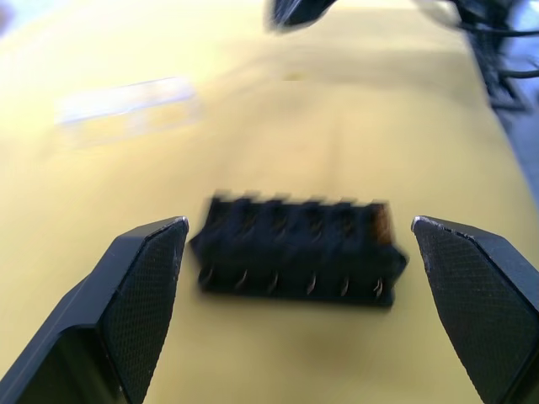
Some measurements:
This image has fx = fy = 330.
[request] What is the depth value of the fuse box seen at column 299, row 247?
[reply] 15.0 cm
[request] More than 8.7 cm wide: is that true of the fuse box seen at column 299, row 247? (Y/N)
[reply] N
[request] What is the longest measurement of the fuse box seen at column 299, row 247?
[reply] 10.1 cm
